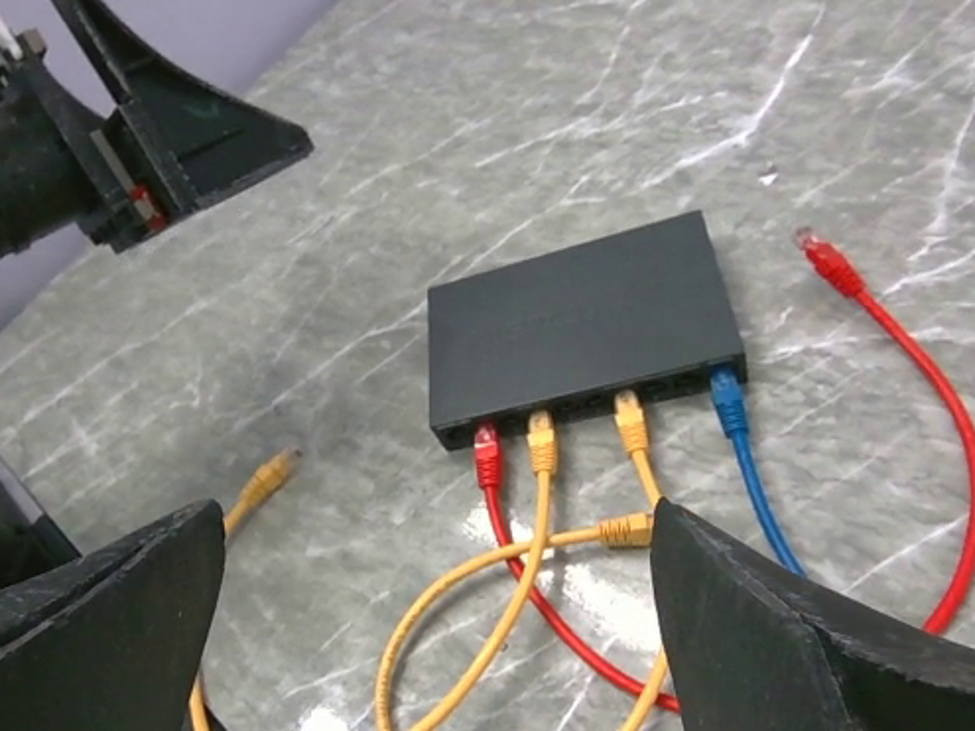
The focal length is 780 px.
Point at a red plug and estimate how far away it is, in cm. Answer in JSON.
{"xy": [824, 255], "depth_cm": 37.1}
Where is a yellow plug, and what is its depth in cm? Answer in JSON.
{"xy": [544, 450], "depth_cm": 37.7}
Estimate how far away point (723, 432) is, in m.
0.356
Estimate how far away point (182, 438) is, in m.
0.503
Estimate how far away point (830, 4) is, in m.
0.497
